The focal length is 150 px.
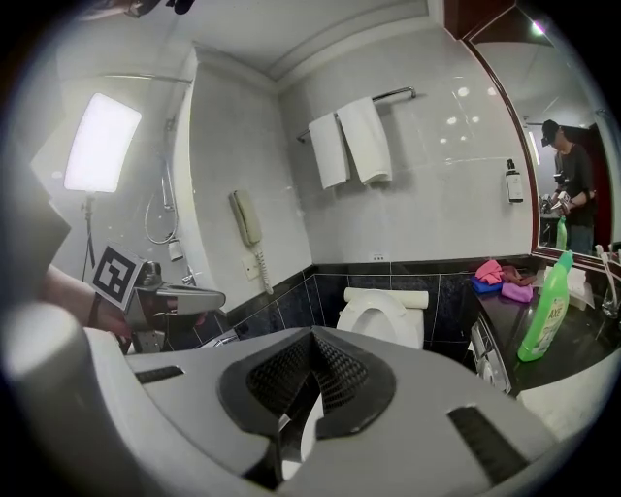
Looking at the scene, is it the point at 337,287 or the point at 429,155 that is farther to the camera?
the point at 337,287

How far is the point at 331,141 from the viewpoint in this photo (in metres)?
0.569

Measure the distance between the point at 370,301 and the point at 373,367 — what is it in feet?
1.746

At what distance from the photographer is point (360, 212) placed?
0.676 meters

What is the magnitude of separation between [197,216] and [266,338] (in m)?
0.518

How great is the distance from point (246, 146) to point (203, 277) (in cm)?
62.1

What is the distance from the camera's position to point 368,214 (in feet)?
2.159

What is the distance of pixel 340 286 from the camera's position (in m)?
0.853

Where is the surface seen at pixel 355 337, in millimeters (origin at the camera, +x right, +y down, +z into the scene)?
(30, 59, 89)

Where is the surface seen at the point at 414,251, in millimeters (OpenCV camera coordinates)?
(464, 6, 581)

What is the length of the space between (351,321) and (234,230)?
1.965 ft

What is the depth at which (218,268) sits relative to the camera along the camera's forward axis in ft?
1.557

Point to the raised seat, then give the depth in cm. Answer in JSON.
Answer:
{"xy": [383, 315], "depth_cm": 50.5}

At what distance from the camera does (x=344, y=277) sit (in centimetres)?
81.7

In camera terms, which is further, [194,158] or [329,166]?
[329,166]

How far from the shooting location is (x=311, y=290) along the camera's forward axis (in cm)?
91.0

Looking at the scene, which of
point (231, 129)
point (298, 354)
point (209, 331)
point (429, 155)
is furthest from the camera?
point (209, 331)

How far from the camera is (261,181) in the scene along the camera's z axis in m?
0.638
